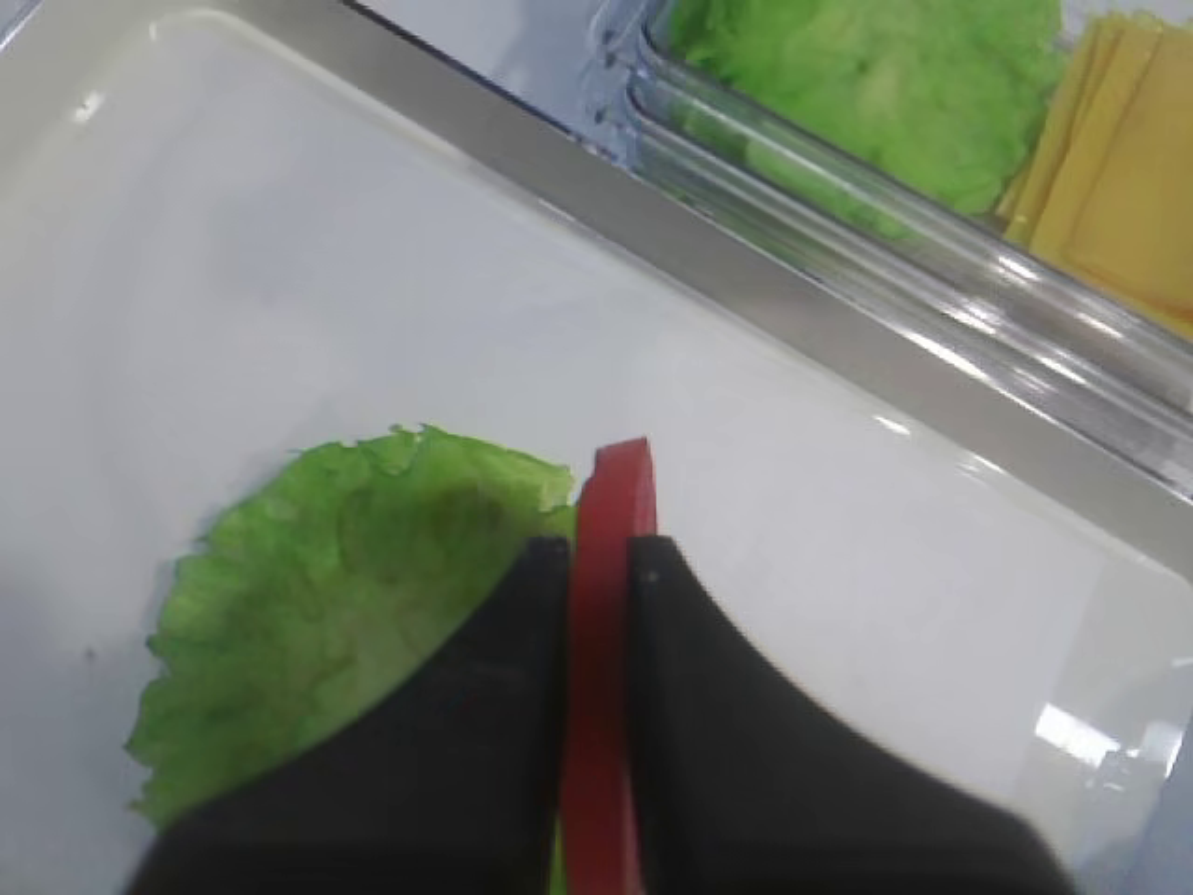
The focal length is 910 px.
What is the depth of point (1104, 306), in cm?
19.3
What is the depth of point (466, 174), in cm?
25.5
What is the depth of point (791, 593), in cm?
23.8
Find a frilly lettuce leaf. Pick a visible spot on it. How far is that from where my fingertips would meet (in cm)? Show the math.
Where the fingertips would meet: at (598, 606), depth: about 12.2 cm
Frilly lettuce leaf: at (355, 597), depth: about 20.5 cm
Forward = object depth - fingertip depth = 20.5 - 12.2 = 8.3 cm
Right of the fingertips: about -5.5 cm
Down from the fingertips: about 1.5 cm
Distance = sqrt(forward^2 + right^2 + down^2) = sqrt(8.3^2 + (-5.5)^2 + 1.5^2) = 10.1 cm
